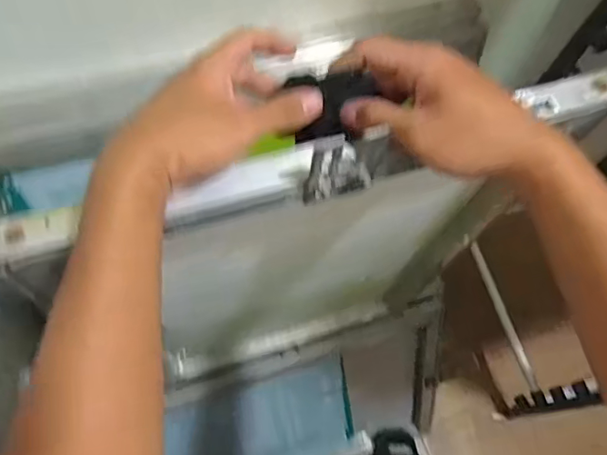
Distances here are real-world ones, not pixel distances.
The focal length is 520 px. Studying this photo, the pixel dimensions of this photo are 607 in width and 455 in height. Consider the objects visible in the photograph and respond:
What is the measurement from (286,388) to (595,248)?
0.89 metres

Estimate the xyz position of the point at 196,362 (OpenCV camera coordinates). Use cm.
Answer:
(-18.5, 23.4, 88.7)

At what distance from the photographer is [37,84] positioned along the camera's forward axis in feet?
1.99

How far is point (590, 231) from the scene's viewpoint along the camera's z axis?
29.0 cm

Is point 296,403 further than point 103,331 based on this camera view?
Yes

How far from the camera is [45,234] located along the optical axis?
31.7 centimetres

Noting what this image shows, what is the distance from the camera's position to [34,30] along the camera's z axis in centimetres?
57.4

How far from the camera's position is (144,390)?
277 millimetres

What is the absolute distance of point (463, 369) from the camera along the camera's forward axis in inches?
54.57

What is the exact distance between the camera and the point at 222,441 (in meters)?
1.10

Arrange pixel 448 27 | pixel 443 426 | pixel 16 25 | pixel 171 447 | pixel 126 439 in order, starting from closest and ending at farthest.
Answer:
pixel 126 439, pixel 16 25, pixel 448 27, pixel 171 447, pixel 443 426

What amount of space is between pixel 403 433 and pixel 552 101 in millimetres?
1051

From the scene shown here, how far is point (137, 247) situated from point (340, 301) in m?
0.64

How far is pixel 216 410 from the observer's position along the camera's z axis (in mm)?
1064

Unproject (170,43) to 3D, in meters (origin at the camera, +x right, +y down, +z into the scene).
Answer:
(-0.165, -0.228, 0.634)

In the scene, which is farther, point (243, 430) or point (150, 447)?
point (243, 430)

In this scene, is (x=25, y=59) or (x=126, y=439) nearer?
(x=126, y=439)

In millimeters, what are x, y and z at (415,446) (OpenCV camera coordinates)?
(272, 534, 1264)

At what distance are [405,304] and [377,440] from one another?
0.49m

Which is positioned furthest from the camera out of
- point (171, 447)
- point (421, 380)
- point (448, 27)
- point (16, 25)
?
point (421, 380)

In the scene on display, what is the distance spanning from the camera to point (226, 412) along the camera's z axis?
107.4cm

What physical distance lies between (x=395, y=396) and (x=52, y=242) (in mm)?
1478

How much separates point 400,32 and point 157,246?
0.53 meters
